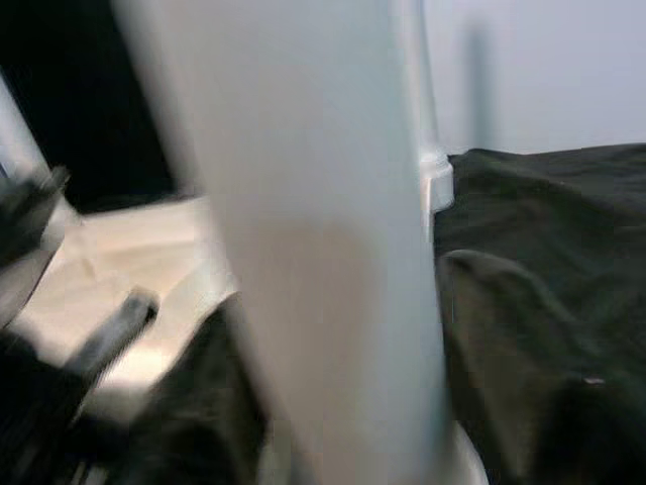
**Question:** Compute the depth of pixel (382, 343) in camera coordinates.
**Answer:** Approx. 6.2 cm.

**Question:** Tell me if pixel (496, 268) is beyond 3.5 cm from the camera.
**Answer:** Yes.

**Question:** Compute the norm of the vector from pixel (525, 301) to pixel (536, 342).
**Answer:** Approx. 0.7 cm.

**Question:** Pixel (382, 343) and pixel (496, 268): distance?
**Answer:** Approx. 2.6 cm.

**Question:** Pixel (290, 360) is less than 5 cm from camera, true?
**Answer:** No.

